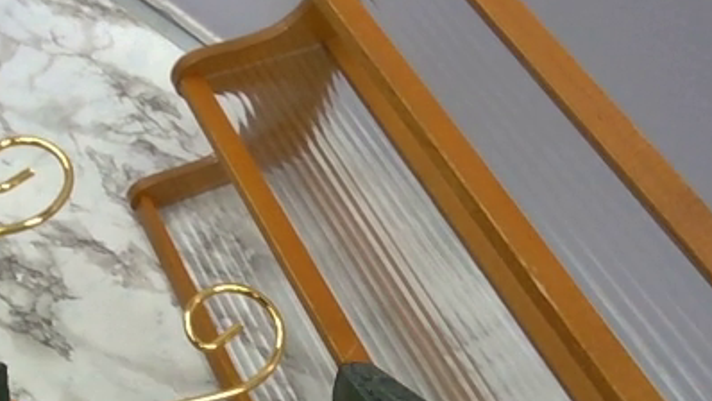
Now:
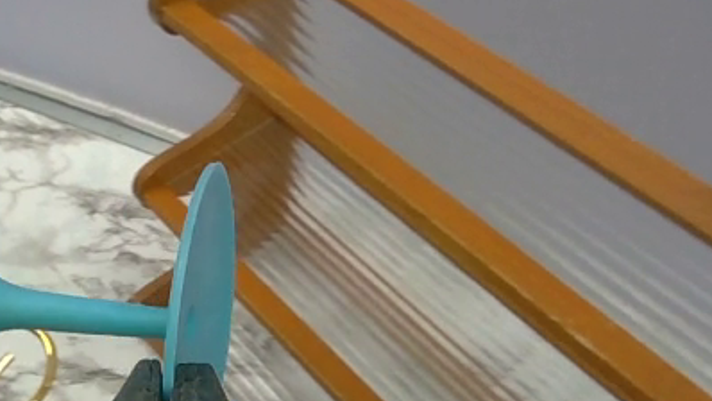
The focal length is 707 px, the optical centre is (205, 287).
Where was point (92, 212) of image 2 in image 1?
[121, 94]
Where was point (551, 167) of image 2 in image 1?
[562, 143]
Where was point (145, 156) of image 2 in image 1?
[186, 57]
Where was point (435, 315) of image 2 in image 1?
[414, 276]
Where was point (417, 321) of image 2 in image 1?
[396, 276]
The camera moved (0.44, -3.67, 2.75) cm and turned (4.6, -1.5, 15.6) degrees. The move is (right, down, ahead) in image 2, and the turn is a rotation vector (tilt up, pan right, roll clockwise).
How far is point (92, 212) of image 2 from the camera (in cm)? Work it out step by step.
In image 1: (121, 94)
Lens distortion: small
With the camera's turn undone = (121, 94) rotated by (-4.6, 1.5, -15.6) degrees = (101, 180)
Parallax in y = 180 - 212 = -32 px
Pixels from centre = 180 - 287 = -107 px
Depth = (focal length * move down - pixels from centre * move ahead) / parallax = (707 * (-3.67) - (-107) * 2.75) / (-32) = (-2594.69 - (-294.25)) / (-32) = -2300.44 / (-32) = 71.9 cm
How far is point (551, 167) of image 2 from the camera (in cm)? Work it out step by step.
In image 1: (562, 143)
Lens distortion: small
With the camera's turn undone = (562, 143) rotated by (-4.6, 1.5, -15.6) degrees = (534, 107)
Parallax in y = 107 - 167 = -60 px
Pixels from centre = 107 - 287 = -180 px
Depth = (focal length * move down - pixels from centre * move ahead) / parallax = (707 * (-3.67) - (-180) * 2.75) / (-60) = (-2594.69 - (-495)) / (-60) = -2099.69 / (-60) = 35.0 cm
